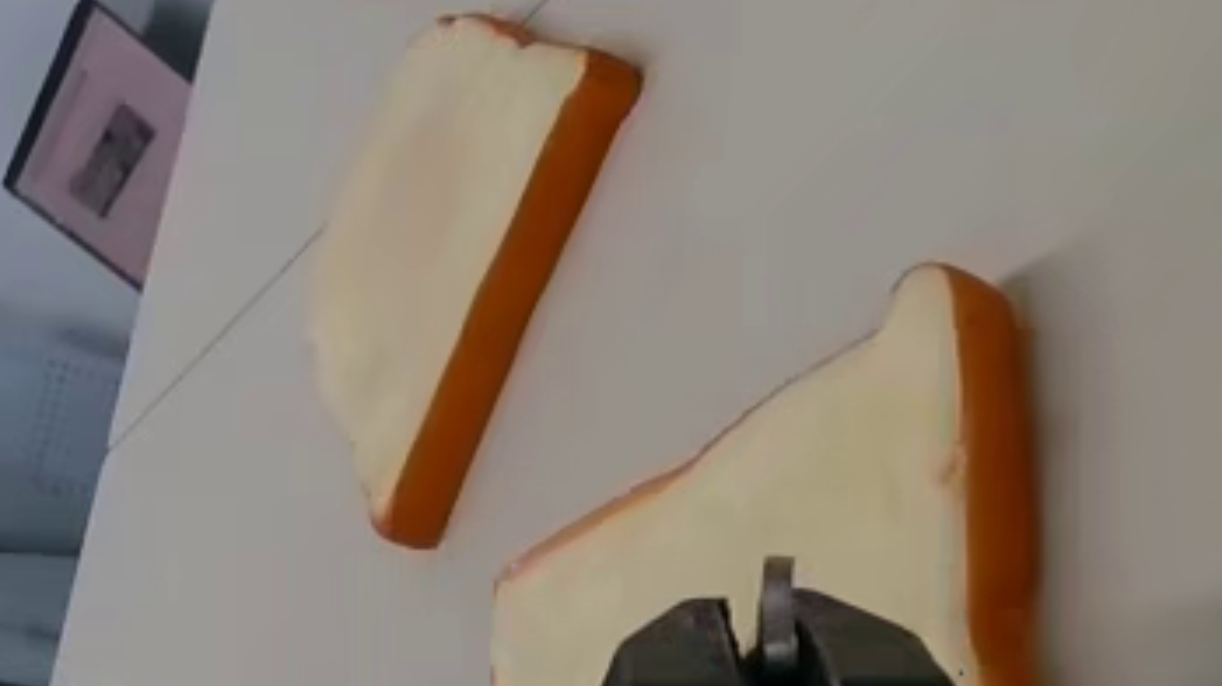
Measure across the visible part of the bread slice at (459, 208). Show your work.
True size ≈ 10.3 cm
Endpoints: (354, 446), (535, 40)
Size in pixels = √((535 - 354)² + (446 - 40)²) = 445 px
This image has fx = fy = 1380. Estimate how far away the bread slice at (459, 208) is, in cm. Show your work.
Distance from the camera = focal length × true size / size in pixels = 1380 × 10.3 / 445 = 31.9 cm
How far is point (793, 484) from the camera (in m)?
0.18
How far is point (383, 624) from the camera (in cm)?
31.9
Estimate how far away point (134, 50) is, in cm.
98.2
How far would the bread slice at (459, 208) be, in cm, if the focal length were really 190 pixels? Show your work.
Distance from the camera = focal length × true size / size in pixels = 190 × 10.3 / 445 = 4.4 cm
